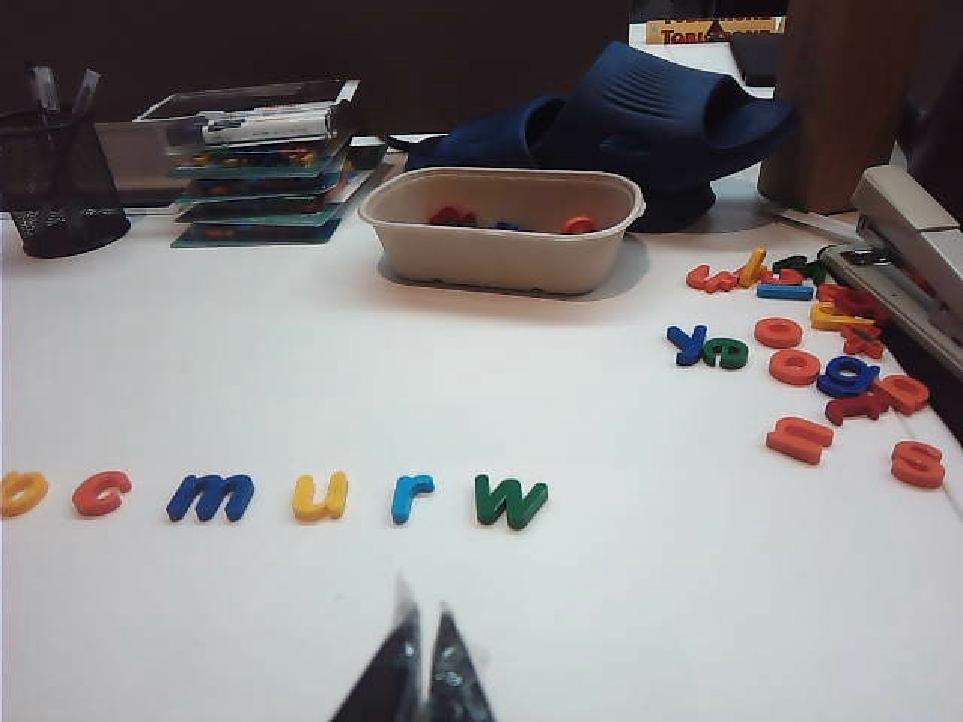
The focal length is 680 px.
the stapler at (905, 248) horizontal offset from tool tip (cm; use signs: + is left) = -23.5
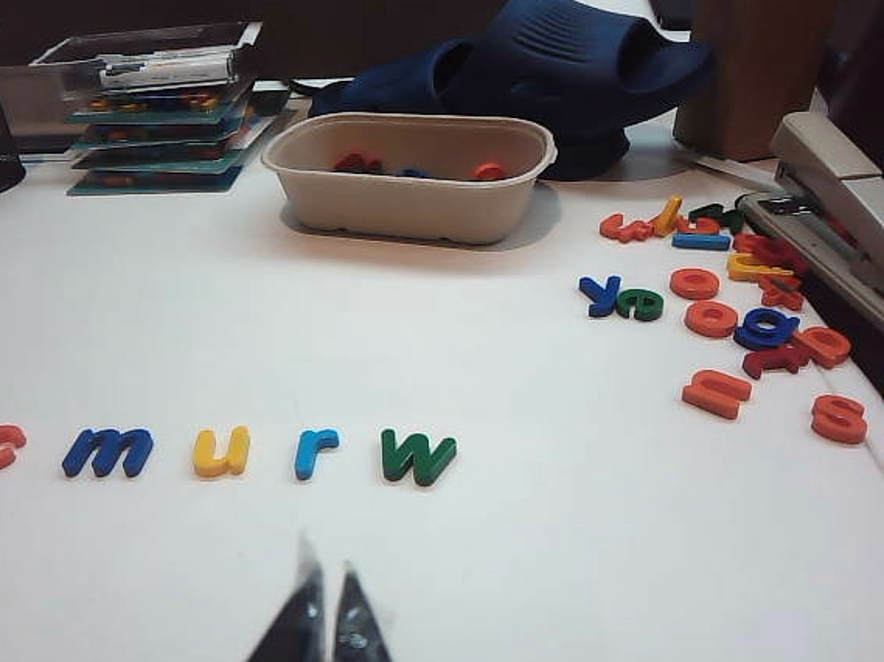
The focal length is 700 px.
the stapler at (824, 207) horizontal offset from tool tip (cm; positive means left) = -24.1
